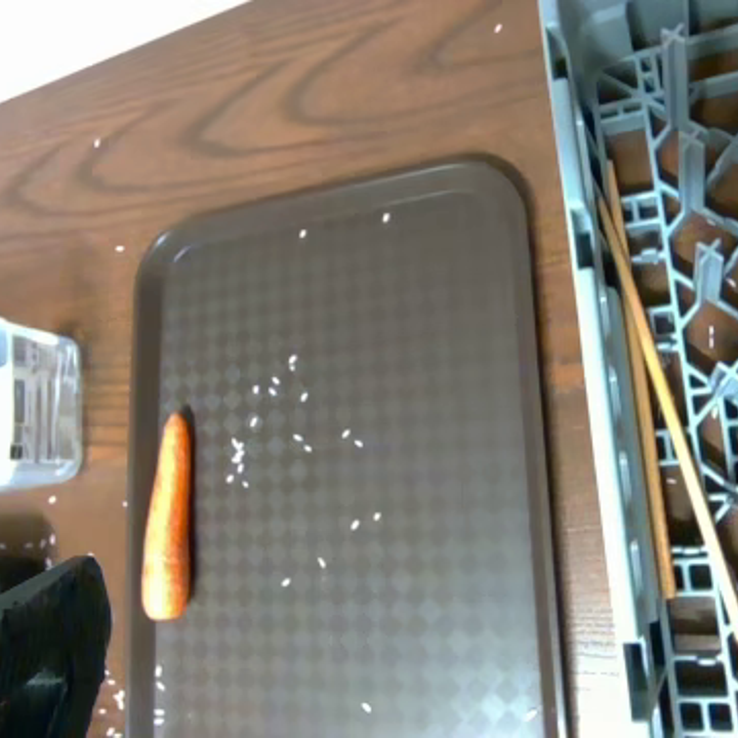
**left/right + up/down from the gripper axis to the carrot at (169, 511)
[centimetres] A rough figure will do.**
To center the carrot at (169, 511) on the tool axis, the gripper moves 19 centimetres to the left and 21 centimetres down.

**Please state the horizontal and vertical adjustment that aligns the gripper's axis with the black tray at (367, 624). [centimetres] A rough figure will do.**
You'd move 5 centimetres to the left and 24 centimetres down.

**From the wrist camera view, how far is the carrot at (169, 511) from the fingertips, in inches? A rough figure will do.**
Close to 16 inches.

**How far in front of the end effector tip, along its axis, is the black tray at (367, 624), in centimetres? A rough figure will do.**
Something like 23 centimetres.

